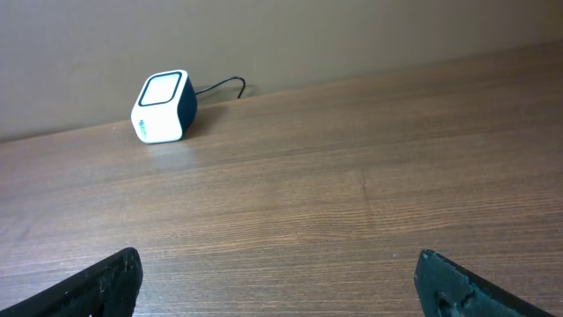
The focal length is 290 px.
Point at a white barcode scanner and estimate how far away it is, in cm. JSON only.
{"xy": [164, 108], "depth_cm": 47.5}
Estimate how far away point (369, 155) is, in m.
0.365
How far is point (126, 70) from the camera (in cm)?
58.8
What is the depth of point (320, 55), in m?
0.562
